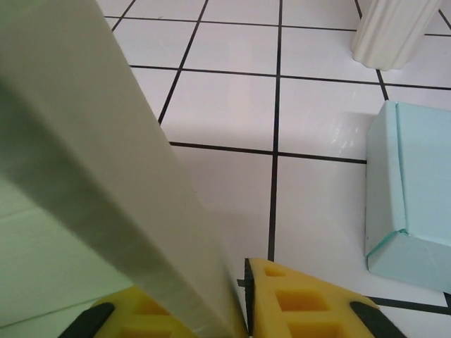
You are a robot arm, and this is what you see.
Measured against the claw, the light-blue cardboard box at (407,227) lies right.
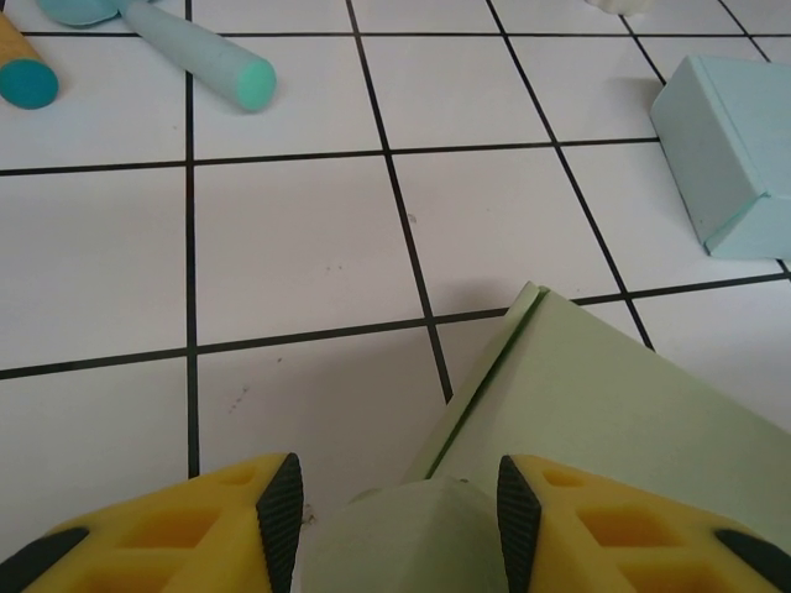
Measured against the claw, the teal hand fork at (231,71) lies left.
